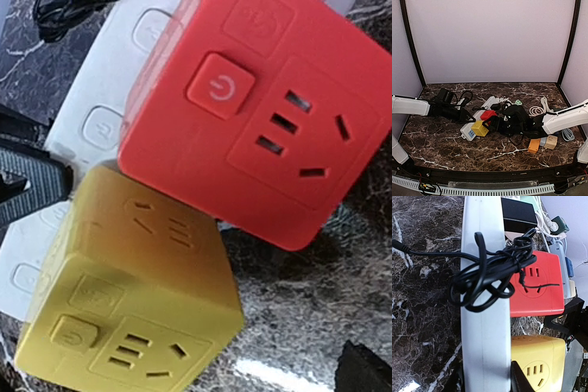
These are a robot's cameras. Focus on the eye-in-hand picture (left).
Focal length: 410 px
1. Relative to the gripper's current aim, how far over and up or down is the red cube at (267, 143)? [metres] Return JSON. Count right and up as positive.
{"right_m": 0.02, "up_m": 0.05}
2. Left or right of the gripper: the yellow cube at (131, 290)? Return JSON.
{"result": "left"}
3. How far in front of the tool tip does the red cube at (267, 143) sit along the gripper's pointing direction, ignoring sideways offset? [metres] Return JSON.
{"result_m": 0.03}
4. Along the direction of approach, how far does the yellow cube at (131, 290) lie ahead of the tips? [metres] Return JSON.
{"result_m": 0.02}
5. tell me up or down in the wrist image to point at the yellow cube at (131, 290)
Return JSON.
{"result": "up"}
